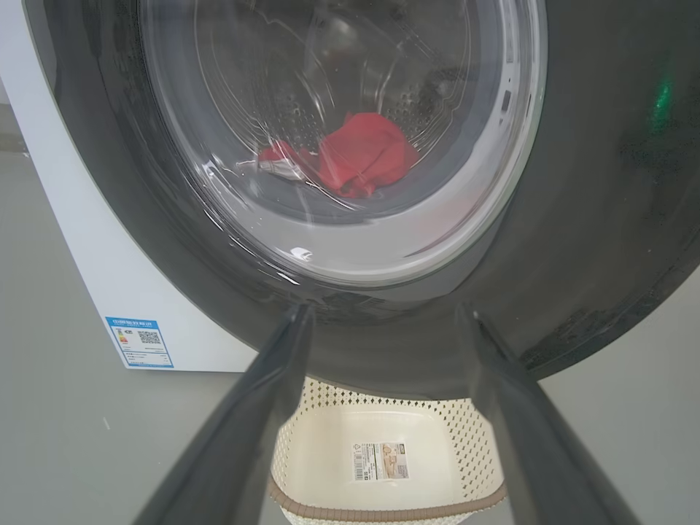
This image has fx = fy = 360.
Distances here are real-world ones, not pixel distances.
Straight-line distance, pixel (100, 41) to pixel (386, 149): 294 mm.
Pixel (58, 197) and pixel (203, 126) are 179 mm apart.
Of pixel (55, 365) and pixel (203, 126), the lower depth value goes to pixel (203, 126).
